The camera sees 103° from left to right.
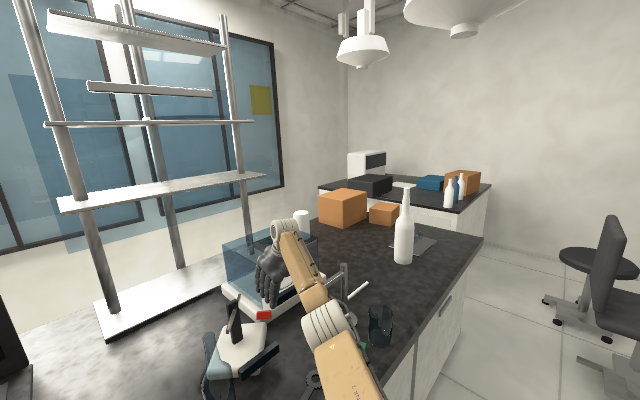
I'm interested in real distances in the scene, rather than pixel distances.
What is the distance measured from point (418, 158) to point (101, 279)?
388.3 centimetres

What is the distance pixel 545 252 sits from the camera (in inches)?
123.48

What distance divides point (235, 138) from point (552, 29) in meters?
3.47

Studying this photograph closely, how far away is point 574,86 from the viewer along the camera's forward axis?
8.735ft

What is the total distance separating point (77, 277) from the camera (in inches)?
89.56

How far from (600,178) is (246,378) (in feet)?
12.35

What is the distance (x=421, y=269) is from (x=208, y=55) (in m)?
1.66

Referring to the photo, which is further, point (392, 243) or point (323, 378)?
point (392, 243)

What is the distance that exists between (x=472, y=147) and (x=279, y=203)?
2.77 meters

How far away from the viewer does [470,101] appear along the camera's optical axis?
10.882ft

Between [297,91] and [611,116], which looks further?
[297,91]

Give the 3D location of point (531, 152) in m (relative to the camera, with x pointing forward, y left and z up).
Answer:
(3.016, -2.489, 0.559)

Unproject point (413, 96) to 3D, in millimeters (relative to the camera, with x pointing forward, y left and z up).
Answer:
(3791, -1383, 1531)

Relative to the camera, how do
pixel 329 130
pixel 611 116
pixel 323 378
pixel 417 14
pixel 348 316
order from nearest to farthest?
pixel 323 378, pixel 348 316, pixel 417 14, pixel 611 116, pixel 329 130

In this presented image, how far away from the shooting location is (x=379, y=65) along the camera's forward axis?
13.251 feet

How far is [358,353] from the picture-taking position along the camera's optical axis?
46.6 centimetres

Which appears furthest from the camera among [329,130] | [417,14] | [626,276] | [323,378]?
[329,130]

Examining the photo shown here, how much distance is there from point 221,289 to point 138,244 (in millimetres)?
1775

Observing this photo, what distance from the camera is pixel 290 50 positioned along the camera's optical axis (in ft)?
11.57

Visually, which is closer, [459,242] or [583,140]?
[459,242]

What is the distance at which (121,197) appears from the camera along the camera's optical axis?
1.06 meters

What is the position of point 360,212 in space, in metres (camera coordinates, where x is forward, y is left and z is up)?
(2.236, -0.354, -0.109)

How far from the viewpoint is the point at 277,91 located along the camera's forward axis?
11.418 feet
